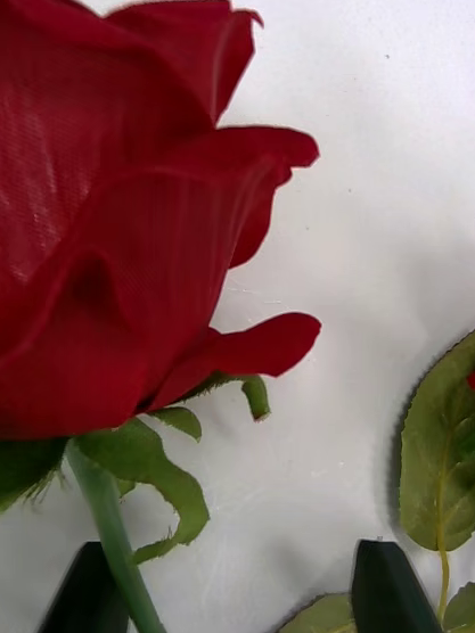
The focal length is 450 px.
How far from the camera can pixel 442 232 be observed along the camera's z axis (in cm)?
15.2

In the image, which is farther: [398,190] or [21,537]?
[398,190]

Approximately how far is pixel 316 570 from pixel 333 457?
0.036 m

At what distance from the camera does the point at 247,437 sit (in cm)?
12.8

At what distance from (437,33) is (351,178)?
0.205 feet

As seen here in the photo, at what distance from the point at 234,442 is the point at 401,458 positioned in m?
0.058

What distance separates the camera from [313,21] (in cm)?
13.5

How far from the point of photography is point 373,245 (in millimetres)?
142

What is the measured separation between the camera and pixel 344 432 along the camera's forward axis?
13.8 centimetres

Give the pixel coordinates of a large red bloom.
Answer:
[98, 230]

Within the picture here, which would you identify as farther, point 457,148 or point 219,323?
point 457,148

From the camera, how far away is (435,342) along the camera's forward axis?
15.1cm

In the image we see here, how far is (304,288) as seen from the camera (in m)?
0.134

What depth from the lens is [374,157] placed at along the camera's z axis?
14.2 cm

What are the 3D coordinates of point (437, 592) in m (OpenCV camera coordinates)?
(0.070, 0.097, 0.151)

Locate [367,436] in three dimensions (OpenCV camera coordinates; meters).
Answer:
(0.042, 0.039, 0.141)

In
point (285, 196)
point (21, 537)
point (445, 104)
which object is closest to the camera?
point (21, 537)

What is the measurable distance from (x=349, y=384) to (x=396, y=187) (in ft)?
0.216
